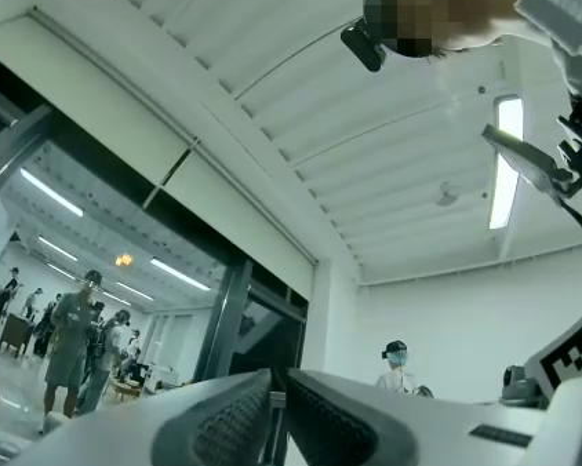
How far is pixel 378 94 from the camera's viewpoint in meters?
1.28

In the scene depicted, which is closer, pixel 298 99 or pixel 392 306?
pixel 298 99

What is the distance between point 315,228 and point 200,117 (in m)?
1.28

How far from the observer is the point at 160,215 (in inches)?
49.92

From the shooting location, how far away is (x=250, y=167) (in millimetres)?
1490

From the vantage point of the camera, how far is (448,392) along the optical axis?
153.3 centimetres

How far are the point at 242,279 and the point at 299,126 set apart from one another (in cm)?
122.5

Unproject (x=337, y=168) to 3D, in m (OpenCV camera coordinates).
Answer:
(0.397, -0.557, 1.791)

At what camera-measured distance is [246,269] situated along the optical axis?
1.49m

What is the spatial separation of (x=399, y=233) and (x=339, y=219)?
69.6 cm

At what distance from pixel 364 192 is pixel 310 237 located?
0.66 m

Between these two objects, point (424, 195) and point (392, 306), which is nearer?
point (424, 195)

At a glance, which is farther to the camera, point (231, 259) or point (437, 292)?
point (437, 292)

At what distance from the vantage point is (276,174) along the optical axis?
1.61 m

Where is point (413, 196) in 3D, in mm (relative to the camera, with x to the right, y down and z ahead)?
(1129, -365, 1829)

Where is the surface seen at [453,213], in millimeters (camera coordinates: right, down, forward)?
(1596, -248, 1822)

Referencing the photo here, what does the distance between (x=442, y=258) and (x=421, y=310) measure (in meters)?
0.71

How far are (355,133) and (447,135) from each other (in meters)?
0.70

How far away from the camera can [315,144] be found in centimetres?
164.8

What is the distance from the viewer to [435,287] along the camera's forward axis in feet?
7.62

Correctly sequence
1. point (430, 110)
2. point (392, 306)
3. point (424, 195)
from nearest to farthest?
point (430, 110), point (424, 195), point (392, 306)

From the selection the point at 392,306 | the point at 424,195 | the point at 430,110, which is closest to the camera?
the point at 430,110

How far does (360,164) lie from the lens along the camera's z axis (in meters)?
1.72
